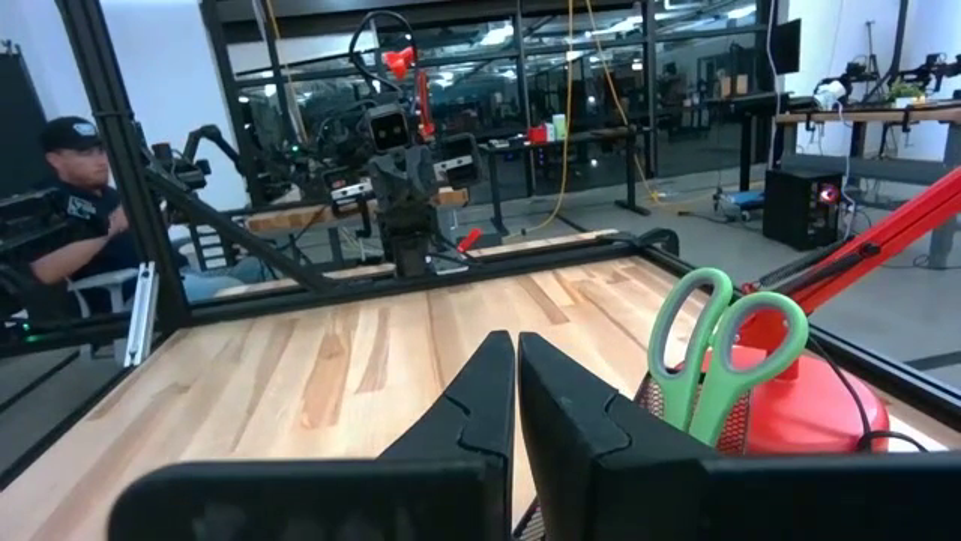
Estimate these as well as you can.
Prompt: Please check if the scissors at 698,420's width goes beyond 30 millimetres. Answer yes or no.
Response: yes

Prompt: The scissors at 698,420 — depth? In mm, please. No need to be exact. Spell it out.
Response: two hundred forty-eight millimetres

